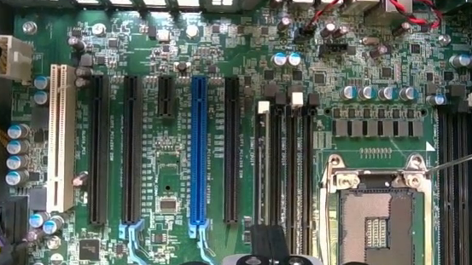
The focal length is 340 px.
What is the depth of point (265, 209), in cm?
21.5
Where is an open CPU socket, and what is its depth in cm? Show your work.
Pixel: (379, 221)
Edge pixels: (318, 221), (432, 220)
Apparent size = sqrt((432 - 318)^2 + (221 - 220)^2) = 114 px
True size: about 7.8 cm
Depth = focal length * true size / apparent size = 340 * 7.8 / 114 = 23.3 cm
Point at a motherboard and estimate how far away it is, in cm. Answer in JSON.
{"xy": [173, 184], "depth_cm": 21.3}
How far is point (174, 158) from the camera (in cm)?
21.4
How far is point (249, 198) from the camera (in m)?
0.216
